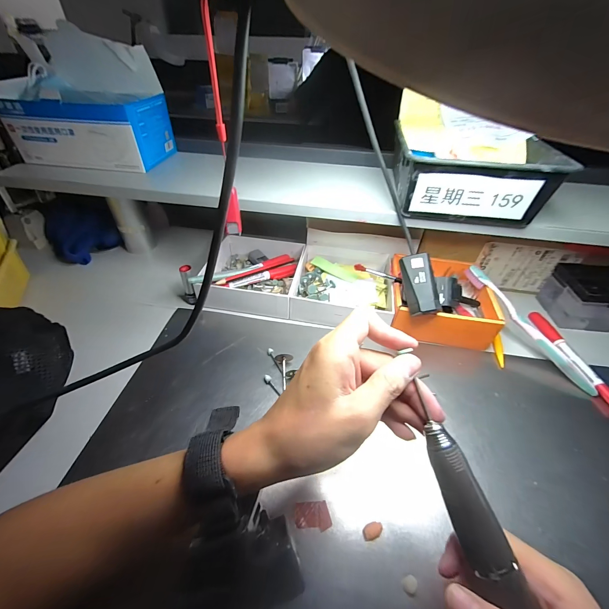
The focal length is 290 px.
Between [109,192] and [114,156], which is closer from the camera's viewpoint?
[114,156]

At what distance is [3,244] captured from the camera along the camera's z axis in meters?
0.379

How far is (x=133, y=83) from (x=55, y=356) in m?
0.383

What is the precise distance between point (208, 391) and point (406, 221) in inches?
11.38

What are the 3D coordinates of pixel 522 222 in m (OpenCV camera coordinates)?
(0.228, -0.086, 0.312)

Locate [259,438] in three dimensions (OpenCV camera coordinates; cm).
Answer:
(-2.7, 7.8, 17.1)

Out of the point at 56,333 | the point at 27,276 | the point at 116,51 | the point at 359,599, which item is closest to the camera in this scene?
the point at 359,599

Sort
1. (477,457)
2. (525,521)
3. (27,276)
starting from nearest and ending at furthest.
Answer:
(525,521) < (477,457) < (27,276)

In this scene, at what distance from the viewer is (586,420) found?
30.9cm

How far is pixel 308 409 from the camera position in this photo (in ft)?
0.561

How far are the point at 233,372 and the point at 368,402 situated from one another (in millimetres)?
196

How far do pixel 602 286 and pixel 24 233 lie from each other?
86.0 centimetres

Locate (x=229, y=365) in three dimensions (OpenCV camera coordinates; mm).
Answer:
(-87, 70, 337)

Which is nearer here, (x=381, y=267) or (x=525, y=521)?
(x=525, y=521)

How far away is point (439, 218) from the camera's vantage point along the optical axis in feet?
1.058

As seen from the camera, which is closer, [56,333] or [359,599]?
[359,599]

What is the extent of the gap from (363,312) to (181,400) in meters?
0.223

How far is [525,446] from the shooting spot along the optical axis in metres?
0.285

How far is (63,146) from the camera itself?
0.389m

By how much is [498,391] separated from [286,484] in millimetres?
245

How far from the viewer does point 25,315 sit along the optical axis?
318 mm

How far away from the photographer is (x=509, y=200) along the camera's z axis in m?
0.295

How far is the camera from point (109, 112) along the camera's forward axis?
0.347 metres
